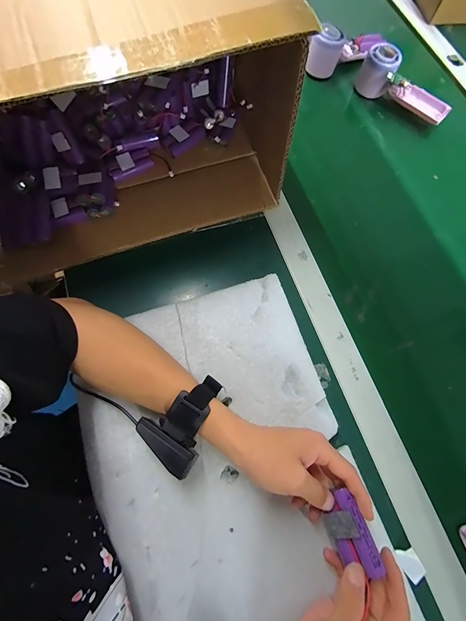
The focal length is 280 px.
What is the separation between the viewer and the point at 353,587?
0.23m

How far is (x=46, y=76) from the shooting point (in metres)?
0.20

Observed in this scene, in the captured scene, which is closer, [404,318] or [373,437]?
[373,437]

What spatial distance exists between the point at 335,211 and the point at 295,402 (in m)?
0.43

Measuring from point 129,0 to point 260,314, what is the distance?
310mm

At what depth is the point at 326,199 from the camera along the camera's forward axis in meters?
0.58

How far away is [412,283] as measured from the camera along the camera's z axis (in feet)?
1.63

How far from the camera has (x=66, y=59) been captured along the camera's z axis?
0.21 m

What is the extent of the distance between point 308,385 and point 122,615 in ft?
0.88

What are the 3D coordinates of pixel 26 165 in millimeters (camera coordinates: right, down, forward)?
(-275, -194, 375)

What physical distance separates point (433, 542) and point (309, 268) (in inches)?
13.47

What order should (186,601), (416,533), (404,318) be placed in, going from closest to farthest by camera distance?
(186,601), (416,533), (404,318)

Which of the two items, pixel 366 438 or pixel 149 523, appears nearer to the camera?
pixel 149 523

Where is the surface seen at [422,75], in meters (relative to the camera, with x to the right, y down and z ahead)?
(0.358, -0.446, 0.531)

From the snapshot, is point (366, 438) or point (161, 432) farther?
point (366, 438)

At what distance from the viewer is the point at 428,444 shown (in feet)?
1.20

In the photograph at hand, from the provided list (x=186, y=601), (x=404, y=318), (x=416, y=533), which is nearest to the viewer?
(x=186, y=601)

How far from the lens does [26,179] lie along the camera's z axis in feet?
1.17

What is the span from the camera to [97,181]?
0.38 m

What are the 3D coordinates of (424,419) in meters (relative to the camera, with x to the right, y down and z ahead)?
(0.264, 0.150, 0.387)

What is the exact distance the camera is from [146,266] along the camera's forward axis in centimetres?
39.2

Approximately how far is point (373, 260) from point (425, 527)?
41.8cm

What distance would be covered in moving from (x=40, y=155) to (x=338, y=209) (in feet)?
1.71
